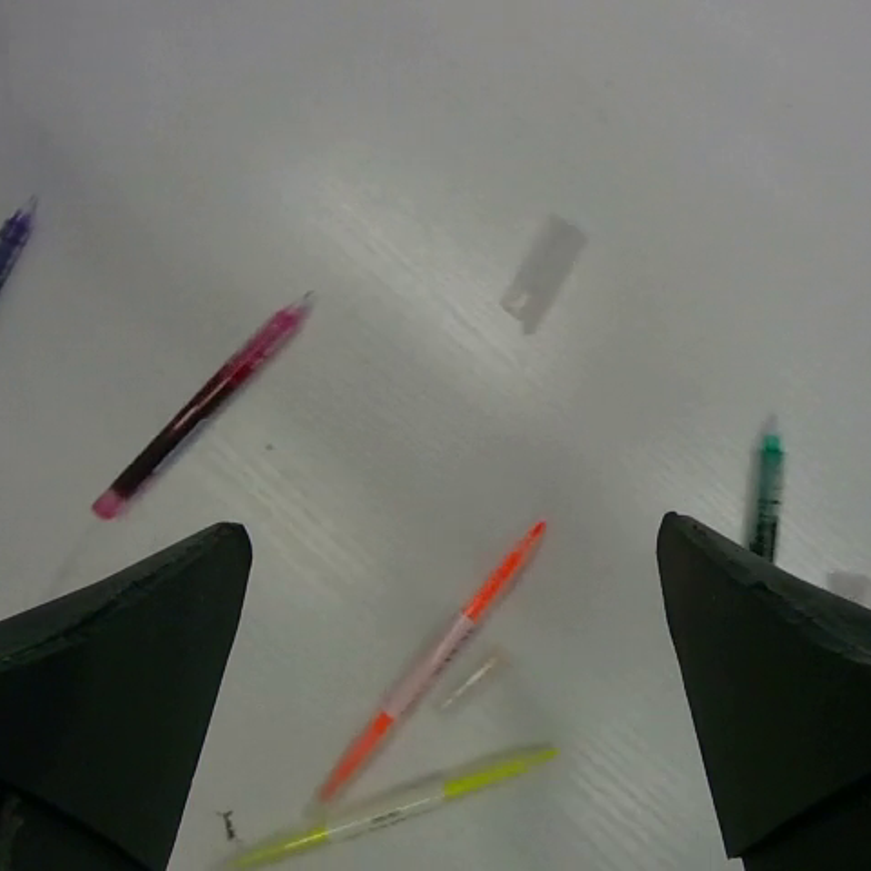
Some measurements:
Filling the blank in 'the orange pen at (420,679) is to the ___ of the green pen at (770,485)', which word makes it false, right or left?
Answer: right
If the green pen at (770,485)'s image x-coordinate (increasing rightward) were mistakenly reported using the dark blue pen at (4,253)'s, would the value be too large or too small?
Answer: too small
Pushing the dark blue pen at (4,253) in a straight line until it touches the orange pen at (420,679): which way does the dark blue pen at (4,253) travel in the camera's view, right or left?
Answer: right
